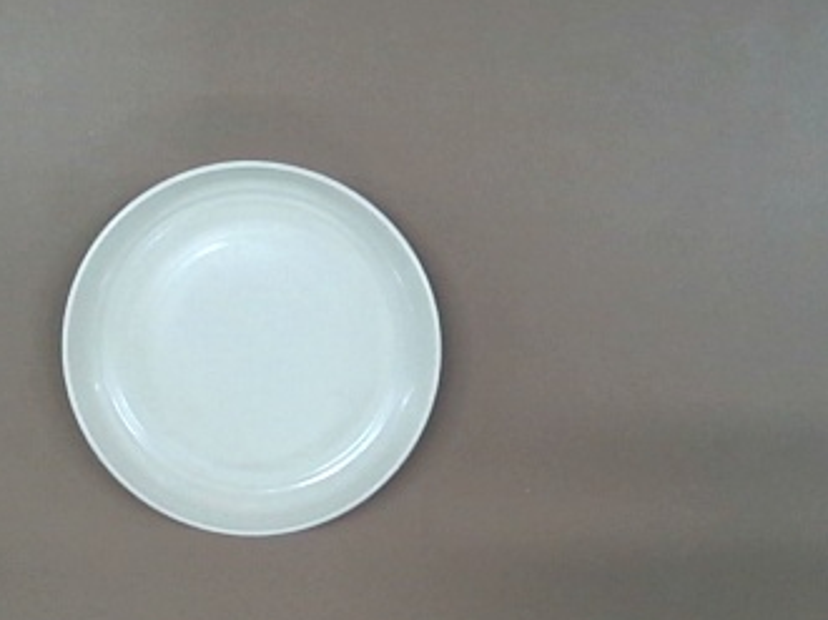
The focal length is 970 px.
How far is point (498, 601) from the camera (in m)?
0.556
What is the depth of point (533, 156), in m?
0.515
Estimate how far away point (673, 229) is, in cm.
52.0
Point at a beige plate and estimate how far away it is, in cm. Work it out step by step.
Location: (249, 347)
Opposite edges: (61, 348), (442, 348)
Span in pixels = 442 − 61 = 381 px
Actual span ≈ 20.0 cm
Distance = focal length × actual span / span in pixels = 970 × 20.0 / 381 = 50.9 cm
